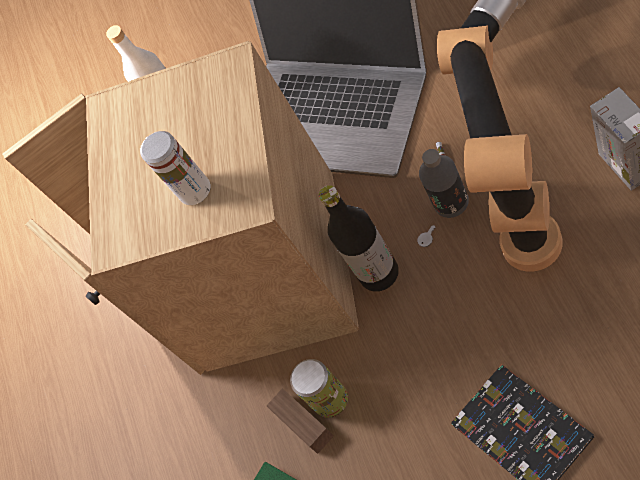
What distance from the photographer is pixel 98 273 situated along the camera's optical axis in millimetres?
1578

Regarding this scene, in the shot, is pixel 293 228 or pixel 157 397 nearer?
pixel 293 228

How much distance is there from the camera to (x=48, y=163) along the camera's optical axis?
5.928ft

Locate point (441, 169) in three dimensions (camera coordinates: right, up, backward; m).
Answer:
(0.210, 0.122, -1.809)

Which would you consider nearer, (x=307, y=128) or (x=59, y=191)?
(x=59, y=191)

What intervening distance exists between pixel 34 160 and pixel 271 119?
1.399 feet

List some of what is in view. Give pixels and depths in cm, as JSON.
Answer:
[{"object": "bottle", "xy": [443, 184], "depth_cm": 182.1}, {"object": "block", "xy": [300, 421], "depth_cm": 178.7}]

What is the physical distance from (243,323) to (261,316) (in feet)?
0.120

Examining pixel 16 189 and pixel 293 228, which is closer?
pixel 293 228

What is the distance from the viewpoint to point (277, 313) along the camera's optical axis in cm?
177.4

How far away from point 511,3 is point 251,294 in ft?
2.380

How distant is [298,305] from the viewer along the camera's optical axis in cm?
175.9

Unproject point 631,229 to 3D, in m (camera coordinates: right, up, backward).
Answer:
(0.534, 0.018, -1.798)

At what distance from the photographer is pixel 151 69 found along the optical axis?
2059 millimetres

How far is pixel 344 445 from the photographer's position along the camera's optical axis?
5.872ft

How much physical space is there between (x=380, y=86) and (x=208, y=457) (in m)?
0.795

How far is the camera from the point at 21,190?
2.293 meters

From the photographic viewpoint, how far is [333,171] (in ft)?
6.710
